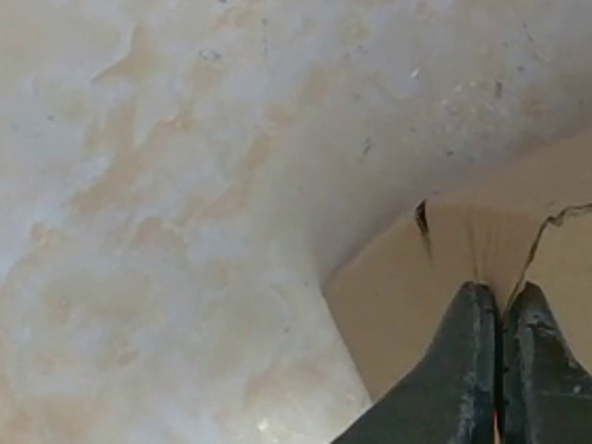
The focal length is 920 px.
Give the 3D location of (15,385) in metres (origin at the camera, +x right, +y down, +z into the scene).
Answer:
(-0.093, 0.056, 0.345)

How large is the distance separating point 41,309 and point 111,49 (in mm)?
96

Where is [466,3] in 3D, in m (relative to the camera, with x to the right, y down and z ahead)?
(0.070, -0.091, 0.370)

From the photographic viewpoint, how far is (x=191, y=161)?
14.00 inches

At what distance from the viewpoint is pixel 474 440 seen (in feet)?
0.28

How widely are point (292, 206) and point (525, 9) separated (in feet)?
0.42

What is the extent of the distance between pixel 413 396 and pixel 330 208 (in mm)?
264

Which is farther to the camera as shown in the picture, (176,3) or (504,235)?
(176,3)

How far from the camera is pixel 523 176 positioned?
17.0 centimetres

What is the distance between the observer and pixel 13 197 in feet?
1.14

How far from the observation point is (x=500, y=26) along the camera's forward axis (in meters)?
0.37

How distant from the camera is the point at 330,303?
35.6 centimetres

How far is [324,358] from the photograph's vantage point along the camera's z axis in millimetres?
357

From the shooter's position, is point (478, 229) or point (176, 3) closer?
point (478, 229)

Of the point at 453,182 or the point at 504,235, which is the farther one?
the point at 453,182

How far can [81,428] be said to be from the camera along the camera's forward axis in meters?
0.35

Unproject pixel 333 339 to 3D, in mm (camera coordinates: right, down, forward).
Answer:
(15, 45, 358)

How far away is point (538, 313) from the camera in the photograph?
12.4 cm

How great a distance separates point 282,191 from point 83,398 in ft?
0.33

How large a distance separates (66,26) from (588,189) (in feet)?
0.81

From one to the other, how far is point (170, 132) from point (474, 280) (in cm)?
21.6
